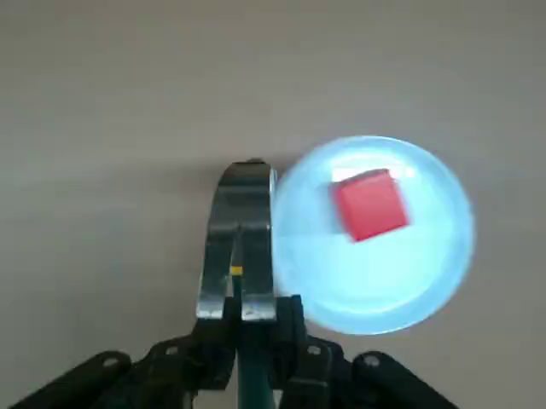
How far is the cube at x=369, y=204 from where the picture was taken in cm? A rough figure will do.
around 27 cm
Pixel x=105, y=331 — depth in cm? A rough figure will do.
around 35 cm
I'd like to know the distance between pixel x=179, y=227 and the cube at x=369, y=204. In cm, please. A rough figure will do.
around 18 cm
How far back from the lens is pixel x=196, y=353 in cm? A rough figure will do.
around 11 cm
